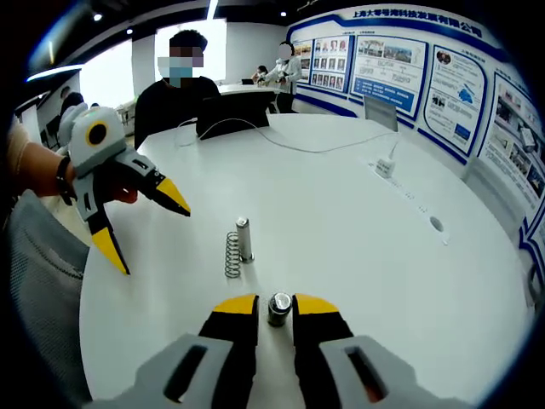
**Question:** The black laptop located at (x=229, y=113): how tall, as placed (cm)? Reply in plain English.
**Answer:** It's 10.4 cm tall.

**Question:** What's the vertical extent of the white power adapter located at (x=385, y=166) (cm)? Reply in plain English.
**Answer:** It's 4.1 cm tall.

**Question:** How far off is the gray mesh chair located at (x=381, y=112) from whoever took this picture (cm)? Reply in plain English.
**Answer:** About 112.6 cm from the camera.

